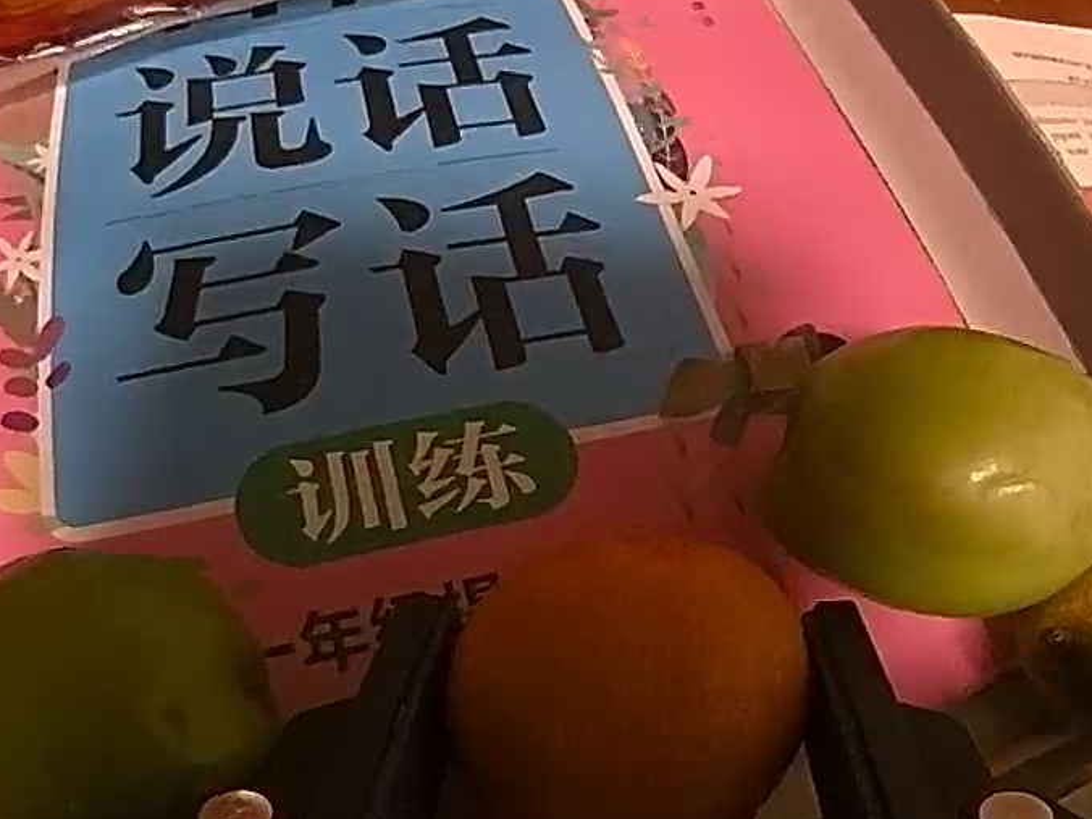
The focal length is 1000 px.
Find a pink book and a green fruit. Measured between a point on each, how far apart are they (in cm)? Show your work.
Pink book: at (367, 231), depth ≈ 16.8 cm
Green fruit: at (949, 466), depth ≈ 12.0 cm
Gap across the image ≈ 9.3 cm
Depth gap = 16.8 − 12.0 = 4.8 cm
Total distance = √(gap across the image² + depth gap²) = √(9.3² + 4.8²) = 10.5 cm
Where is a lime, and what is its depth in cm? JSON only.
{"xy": [60, 700], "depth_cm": 8.5}
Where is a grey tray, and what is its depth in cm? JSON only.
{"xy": [1062, 264], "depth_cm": 16.8}
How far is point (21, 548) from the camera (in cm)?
12.7
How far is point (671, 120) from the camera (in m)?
0.197
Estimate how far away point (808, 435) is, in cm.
13.2
